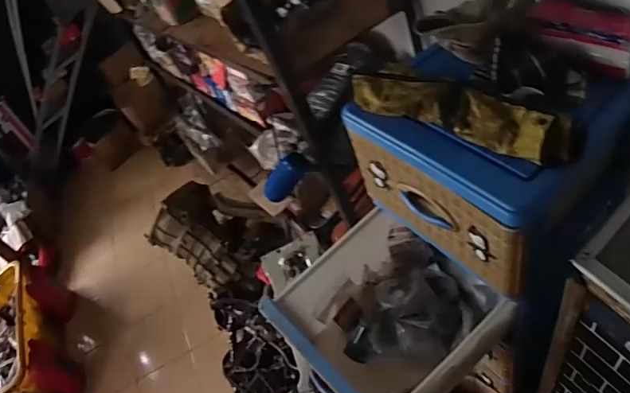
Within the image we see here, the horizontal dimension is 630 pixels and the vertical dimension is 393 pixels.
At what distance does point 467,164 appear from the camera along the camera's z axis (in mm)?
706

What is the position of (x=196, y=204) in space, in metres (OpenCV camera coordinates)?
(-0.529, 0.025, 2.151)

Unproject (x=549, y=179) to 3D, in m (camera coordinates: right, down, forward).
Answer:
(0.334, -0.035, 0.647)

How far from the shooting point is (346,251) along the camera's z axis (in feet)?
3.48

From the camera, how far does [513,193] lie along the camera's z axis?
2.114 ft

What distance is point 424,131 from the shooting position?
2.530 ft

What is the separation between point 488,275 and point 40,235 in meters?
3.32

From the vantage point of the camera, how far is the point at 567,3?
785 millimetres

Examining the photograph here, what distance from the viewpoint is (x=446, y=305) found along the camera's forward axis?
3.228 feet

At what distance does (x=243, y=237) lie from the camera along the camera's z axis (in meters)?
2.25

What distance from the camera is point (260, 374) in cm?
178.2

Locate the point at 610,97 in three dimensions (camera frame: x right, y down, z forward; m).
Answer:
(0.502, -0.194, 0.726)

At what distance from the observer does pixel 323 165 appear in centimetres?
133.0
